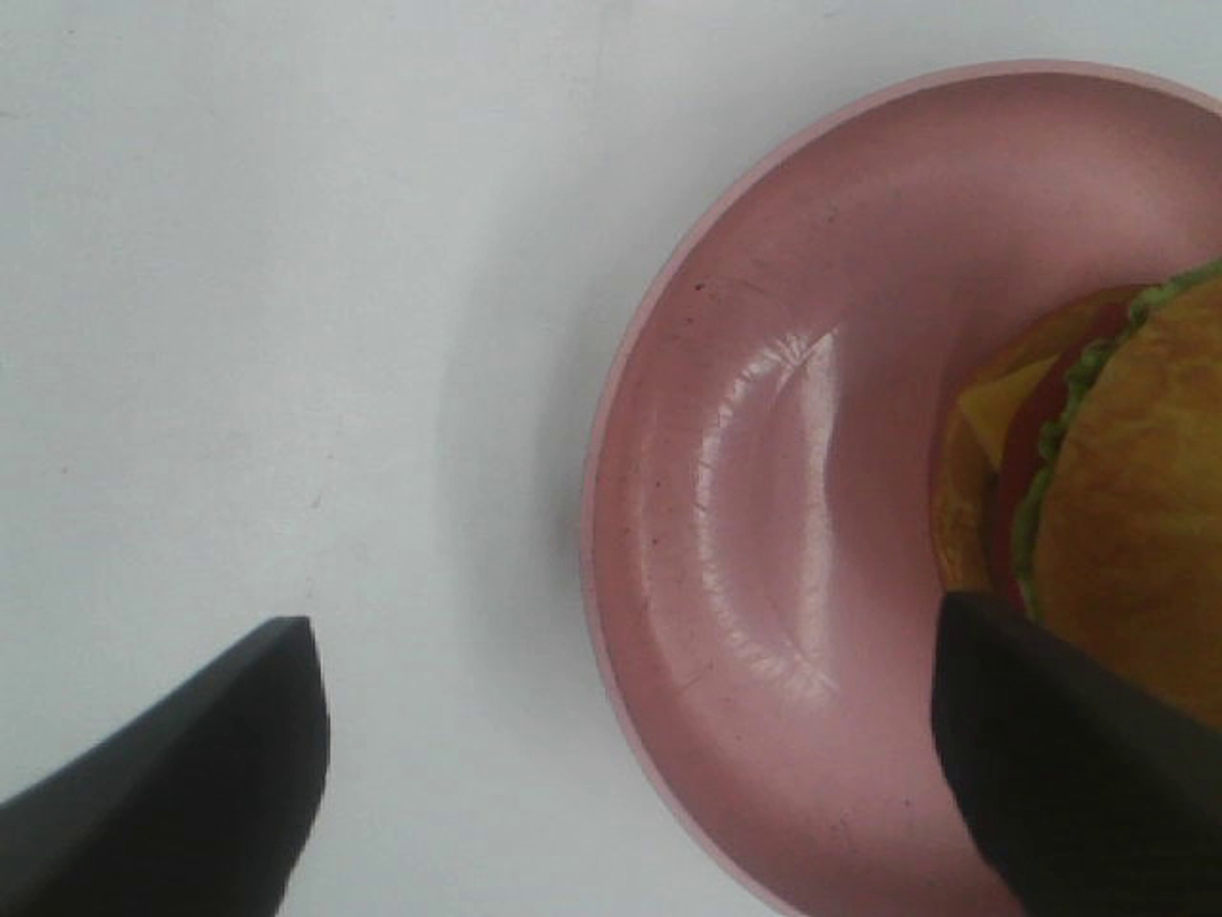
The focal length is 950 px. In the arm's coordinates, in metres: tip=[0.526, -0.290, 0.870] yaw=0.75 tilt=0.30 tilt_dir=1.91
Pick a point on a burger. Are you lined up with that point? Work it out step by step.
Burger: at (1137, 480)
Spot straight below the gripper: (543, 504)
Gap right in the picture ≈ 0.096 m
Gap up in the picture ≈ 0.018 m
Picture right, in the arm's axes = (cos(yaw), sin(yaw)) = (cos(0.75), sin(0.75)) = (0.732, 0.682)
Picture up, in the arm's axes = (-sin(yaw), cos(yaw)) = (-0.682, 0.732)
Move = gap right * picture right + gap up * picture up = 0.096 * (0.732, 0.682) + 0.018 * (-0.682, 0.732) = (0.058, 0.079) m
New position = tip + move = (0.526, -0.290) + (0.058, 0.079) = (0.584, -0.211) m
Distance to move = sqrt(0.058^2 + 0.079^2) = 0.098 m
Lined up (within 0.02 m)? 0.098 >= 0.02, so no
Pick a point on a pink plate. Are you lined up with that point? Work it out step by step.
Pink plate: at (764, 497)
Spot straight below the gripper: (543, 504)
Gap right in the picture ≈ 0.055 m
Gap up in the picture ≈ 0.002 m
Picture right, in the arm's axes = (cos(yaw), sin(yaw)) = (cos(0.75), sin(0.75)) = (0.732, 0.682)
Picture up, in the arm's axes = (-sin(yaw), cos(yaw)) = (-0.682, 0.732)
Move = gap right * picture right + gap up * picture up = 0.055 * (0.732, 0.682) + 0.002 * (-0.682, 0.732) = (0.039, 0.039) m
New position = tip + move = (0.526, -0.290) + (0.039, 0.039) = (0.565, -0.251) m
Distance to move = sqrt(0.039^2 + 0.039^2) = 0.055 m
Lined up (within 0.02 m)? 0.055 >= 0.02, so no
